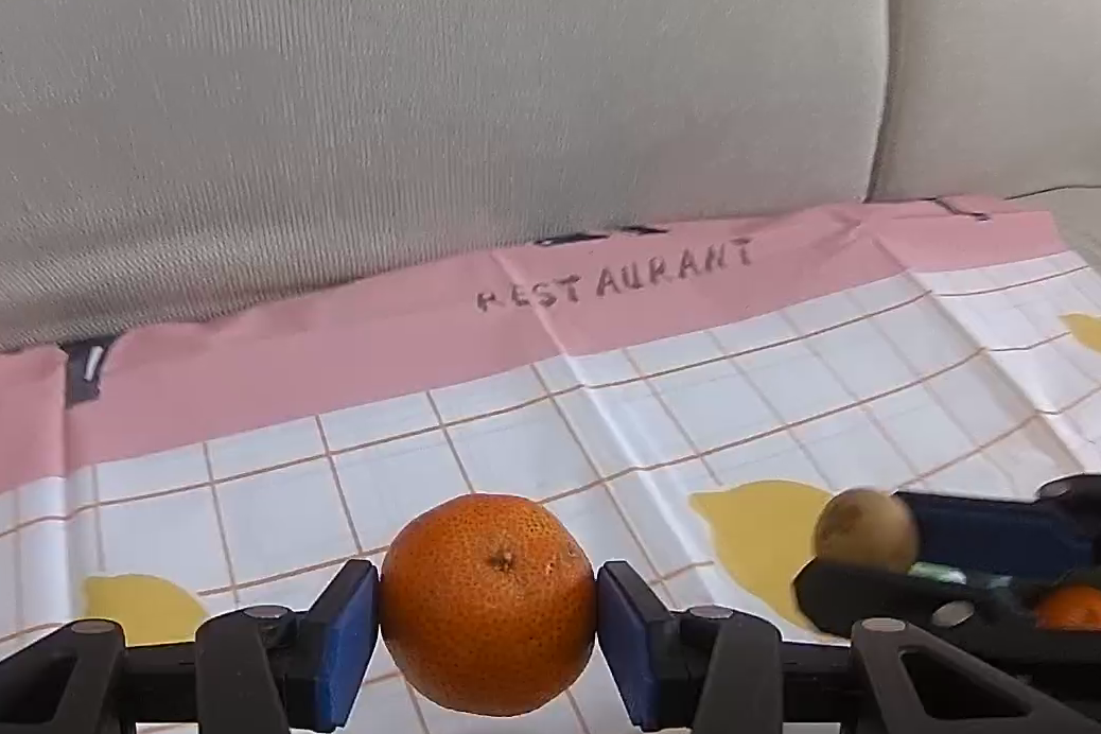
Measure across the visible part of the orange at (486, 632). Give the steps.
True span ~ 4.1 cm
Endpoints: (486, 494), (486, 715)
Span in the image = 715 - 494 = 221 px
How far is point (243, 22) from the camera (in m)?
0.343
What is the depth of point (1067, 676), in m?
0.098
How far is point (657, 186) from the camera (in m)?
0.463
